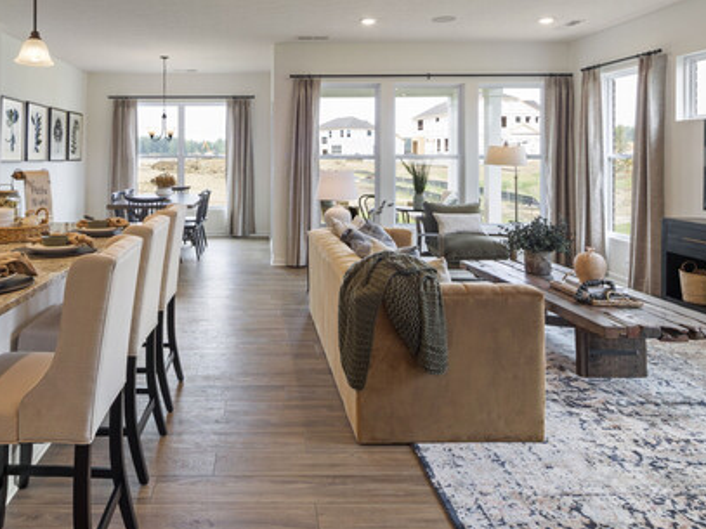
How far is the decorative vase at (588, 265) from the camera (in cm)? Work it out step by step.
Endpoints: (590, 247), (590, 281)
True span ≈ 21.0 cm
Span in pixels = 281 - 247 = 34 px
Focal length ≈ 620 px
Distance = focal length · true span / span in pixels = 620 · 21.0 / 34 = 382.9 cm
